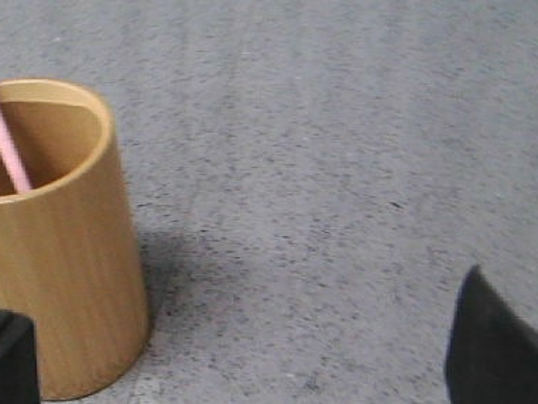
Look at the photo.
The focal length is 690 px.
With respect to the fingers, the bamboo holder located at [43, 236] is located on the left.
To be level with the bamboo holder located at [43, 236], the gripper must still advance 138 millimeters.
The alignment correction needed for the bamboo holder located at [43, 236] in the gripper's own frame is 72 millimeters left and 47 millimeters down.
